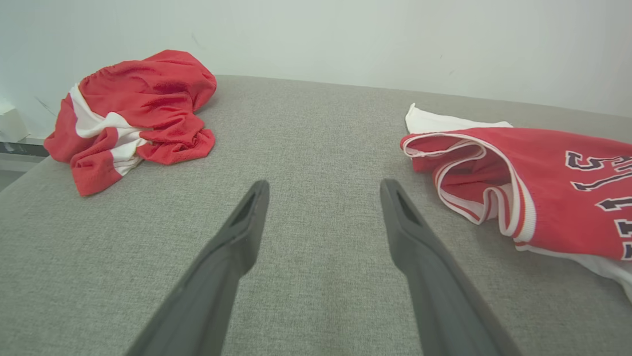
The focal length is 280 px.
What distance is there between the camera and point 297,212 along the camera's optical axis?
0.773 ft

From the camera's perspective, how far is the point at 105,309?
6.91 inches

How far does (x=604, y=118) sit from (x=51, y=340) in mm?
750

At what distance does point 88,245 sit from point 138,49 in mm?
622

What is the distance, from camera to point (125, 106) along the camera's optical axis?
31.0 centimetres

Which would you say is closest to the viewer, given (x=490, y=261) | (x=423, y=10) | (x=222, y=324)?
(x=222, y=324)

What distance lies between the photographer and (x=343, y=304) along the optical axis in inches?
7.28

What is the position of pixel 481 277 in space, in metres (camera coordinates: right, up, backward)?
(0.123, -0.074, -0.201)

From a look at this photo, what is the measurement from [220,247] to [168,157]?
0.23 meters

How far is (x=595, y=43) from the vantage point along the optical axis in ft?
1.89

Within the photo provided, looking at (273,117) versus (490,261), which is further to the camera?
(273,117)

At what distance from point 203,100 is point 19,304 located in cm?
26.5

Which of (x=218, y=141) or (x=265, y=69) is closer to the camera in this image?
(x=218, y=141)

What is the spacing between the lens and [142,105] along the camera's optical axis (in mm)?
310

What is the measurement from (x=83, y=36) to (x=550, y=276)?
94.1 centimetres

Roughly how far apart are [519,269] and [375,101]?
284mm

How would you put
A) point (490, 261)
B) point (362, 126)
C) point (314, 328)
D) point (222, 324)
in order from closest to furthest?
point (222, 324) → point (314, 328) → point (490, 261) → point (362, 126)

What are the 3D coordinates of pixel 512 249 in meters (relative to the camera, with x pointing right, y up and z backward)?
(0.158, -0.057, -0.218)

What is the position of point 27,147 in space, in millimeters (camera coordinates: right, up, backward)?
(-819, 87, -775)

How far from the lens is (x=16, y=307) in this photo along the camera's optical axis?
0.567 feet

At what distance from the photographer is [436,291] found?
0.218 ft

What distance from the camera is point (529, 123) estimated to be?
0.39 metres

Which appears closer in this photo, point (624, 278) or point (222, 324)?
point (222, 324)
